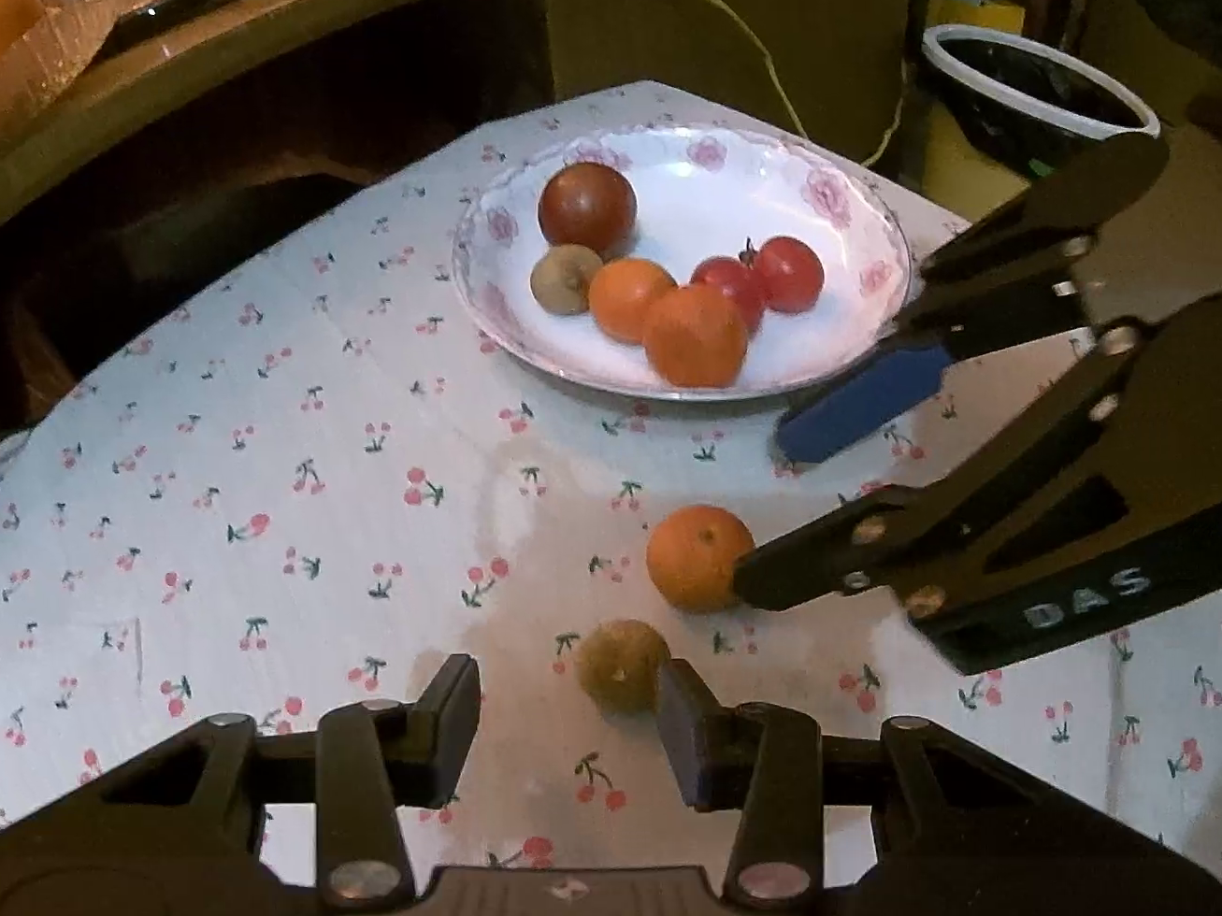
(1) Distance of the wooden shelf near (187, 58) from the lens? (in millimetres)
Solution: Approx. 224 millimetres.
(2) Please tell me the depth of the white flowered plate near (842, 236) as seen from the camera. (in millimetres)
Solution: Approx. 265 millimetres.
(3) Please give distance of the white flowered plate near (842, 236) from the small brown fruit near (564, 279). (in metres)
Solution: Approx. 0.125 metres.
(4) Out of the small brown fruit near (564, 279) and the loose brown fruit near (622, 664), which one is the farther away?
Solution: The small brown fruit.
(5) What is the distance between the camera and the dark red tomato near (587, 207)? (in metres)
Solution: Approx. 0.254 metres.
